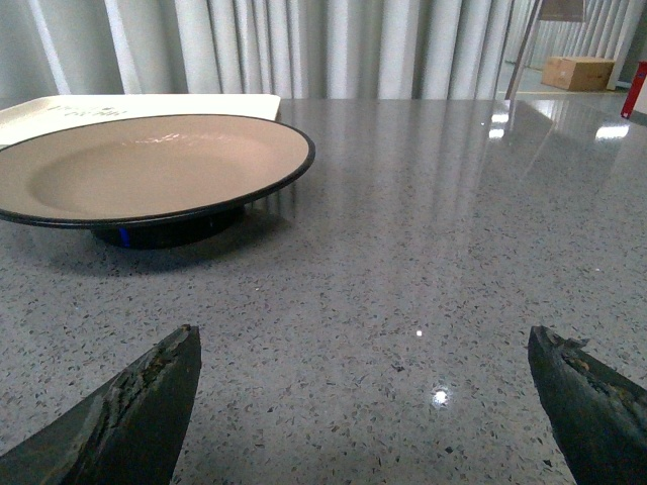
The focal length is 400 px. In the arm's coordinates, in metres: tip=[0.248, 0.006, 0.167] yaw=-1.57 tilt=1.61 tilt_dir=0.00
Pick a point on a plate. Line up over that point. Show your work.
Plate: at (143, 167)
Spot straight below the gripper: below the image
Error right in the image ≈ -0.159 m
Error up in the image ≈ 0.248 m
Image right, in the arm's axes = (cos(yaw), sin(yaw)) = (cos(-1.57), sin(-1.57)) = (0.001, -1.000)
Image up, in the arm's axes = (-sin(yaw), cos(yaw)) = (1.000, 0.001)
Move = error right · image right + error up · image up = -0.159 · (0.001, -1.000) + 0.248 · (1.000, 0.001) = (0.248, 0.159) m
New position = tip + move = (0.248, 0.006) + (0.248, 0.159) = (0.496, 0.165) m
Length of the move = √(0.248² + 0.159²) = 0.295 m
Lined up to begin with (within 0.02 m)? 0.295 ≥ 0.02, so no
